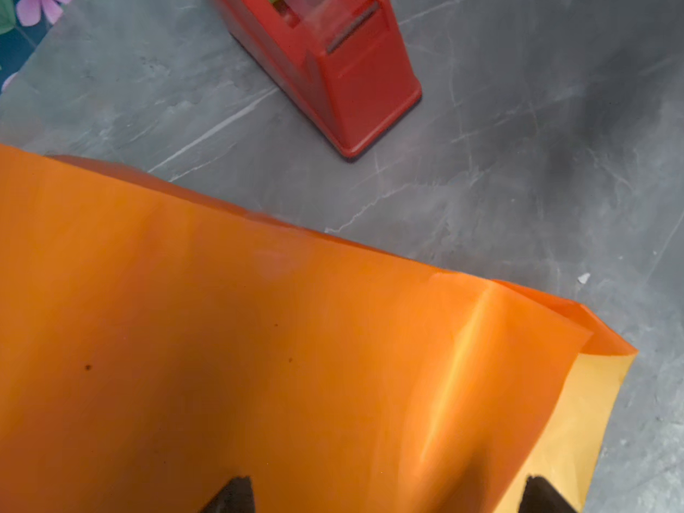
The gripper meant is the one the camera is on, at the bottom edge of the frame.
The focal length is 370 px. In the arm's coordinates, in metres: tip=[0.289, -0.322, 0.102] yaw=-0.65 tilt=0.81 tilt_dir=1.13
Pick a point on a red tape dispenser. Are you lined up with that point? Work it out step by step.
Red tape dispenser: at (334, 46)
Where the gripper would land, going straight down: (405, 485)
Error right in the picture ≈ -0.030 m
Error up in the picture ≈ 0.170 m
Picture right, in the arm's axes = (cos(yaw), sin(yaw)) = (cos(-0.65), sin(-0.65)) = (0.796, -0.605)
Picture up, in the arm's axes = (-sin(yaw), cos(yaw)) = (0.605, 0.796)
Move = error right × picture right + error up × picture up = -0.030 × (0.796, -0.605) + 0.170 × (0.605, 0.796) = (0.079, 0.153) m
New position = tip + move = (0.289, -0.322) + (0.079, 0.153) = (0.368, -0.169) m
Distance to move = √(0.079² + 0.153²) = 0.172 m
Lined up (within 0.02 m)? 0.172 ≥ 0.02, so no
